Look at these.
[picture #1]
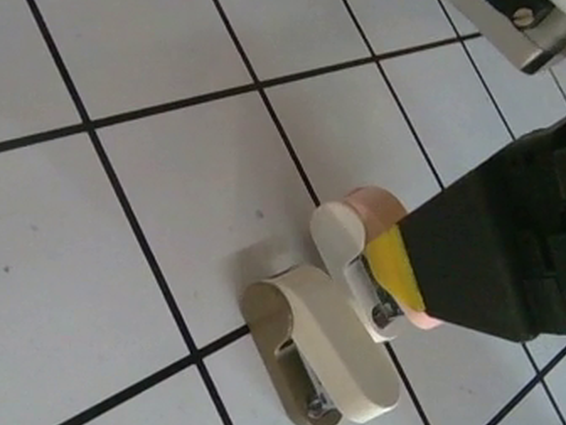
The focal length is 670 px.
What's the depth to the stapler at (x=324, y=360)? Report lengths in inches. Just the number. 10.0
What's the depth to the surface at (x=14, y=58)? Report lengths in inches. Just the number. 9.7
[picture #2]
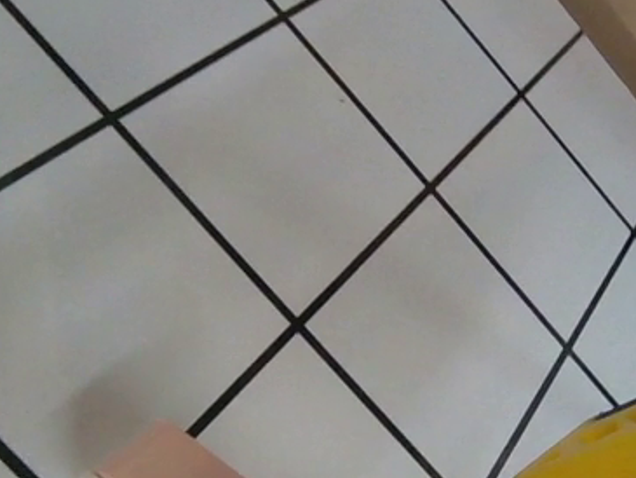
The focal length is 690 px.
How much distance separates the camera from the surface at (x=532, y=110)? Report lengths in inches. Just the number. 14.7
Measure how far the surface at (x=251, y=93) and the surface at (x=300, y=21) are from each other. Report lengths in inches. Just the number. 2.0
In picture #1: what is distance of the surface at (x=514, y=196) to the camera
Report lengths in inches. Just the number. 8.6
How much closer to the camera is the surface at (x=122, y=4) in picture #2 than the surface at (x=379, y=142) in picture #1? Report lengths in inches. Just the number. 4.0
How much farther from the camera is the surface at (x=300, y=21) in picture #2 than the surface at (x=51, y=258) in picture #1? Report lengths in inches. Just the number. 3.4
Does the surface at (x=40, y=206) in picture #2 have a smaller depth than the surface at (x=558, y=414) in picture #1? Yes
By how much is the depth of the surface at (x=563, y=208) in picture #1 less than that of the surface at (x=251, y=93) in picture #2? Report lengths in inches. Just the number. 3.1
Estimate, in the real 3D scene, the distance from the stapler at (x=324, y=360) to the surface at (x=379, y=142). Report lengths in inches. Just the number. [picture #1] 6.2
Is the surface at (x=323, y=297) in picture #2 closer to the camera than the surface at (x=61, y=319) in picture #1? No
